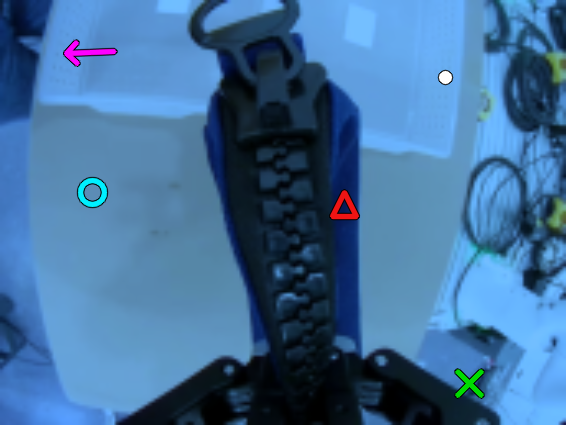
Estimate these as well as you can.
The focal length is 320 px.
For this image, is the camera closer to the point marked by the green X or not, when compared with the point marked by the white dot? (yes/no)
No.
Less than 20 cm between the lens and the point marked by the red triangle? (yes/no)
Yes.
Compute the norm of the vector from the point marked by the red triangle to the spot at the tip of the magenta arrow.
Roughly 29.8 cm.
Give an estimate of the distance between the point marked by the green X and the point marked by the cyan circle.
roughly 277.1 cm
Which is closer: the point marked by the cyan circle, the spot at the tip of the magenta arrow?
I'd say the spot at the tip of the magenta arrow.
